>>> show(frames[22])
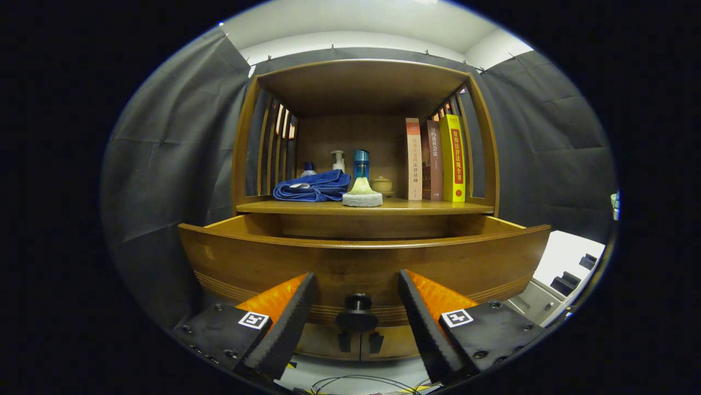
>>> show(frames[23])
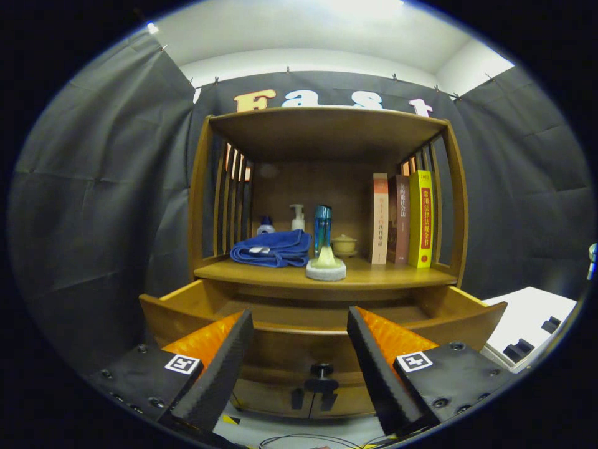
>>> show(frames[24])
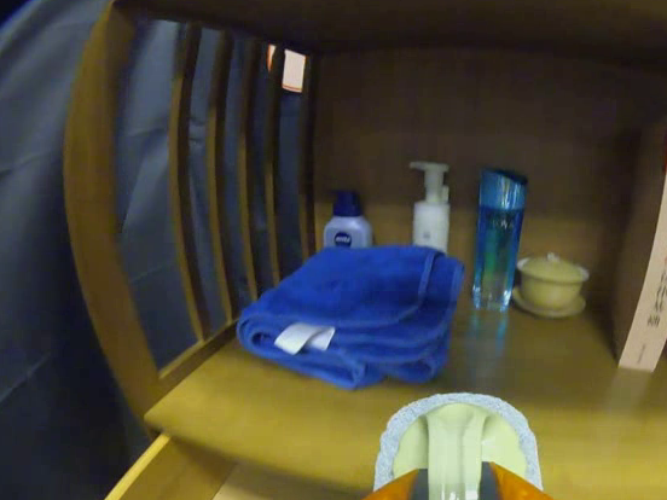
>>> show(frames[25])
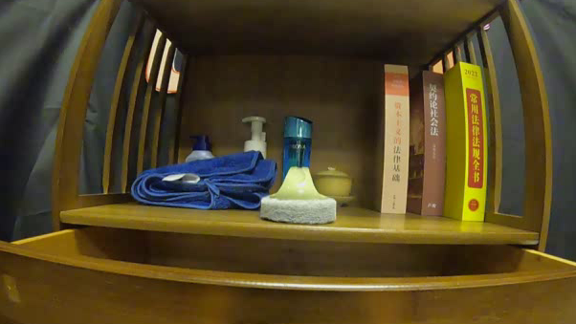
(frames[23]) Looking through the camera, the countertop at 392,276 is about 36.5 centimeters away.
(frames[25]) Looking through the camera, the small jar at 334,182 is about 55.0 centimeters away.
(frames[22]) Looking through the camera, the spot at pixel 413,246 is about 15.5 centimeters away.
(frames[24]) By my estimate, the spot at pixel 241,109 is 38.4 centimeters from the camera.
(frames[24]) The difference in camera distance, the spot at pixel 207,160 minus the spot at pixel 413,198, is -14.1 centimeters.
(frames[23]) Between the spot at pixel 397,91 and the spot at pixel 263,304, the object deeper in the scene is the spot at pixel 397,91.
